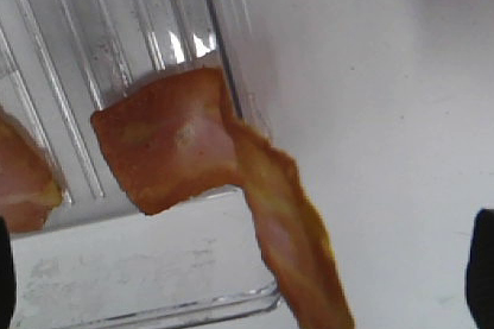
<question>How far is the bacon strip @ (175, 141) displaced sideways from the gripper fingers?</question>
<answer>0.8 inches to the left.</answer>
<question>Along the approach direction, how far must the gripper still advance to reach the bacon strip @ (175, 141)?</question>
<answer>2.7 inches.</answer>
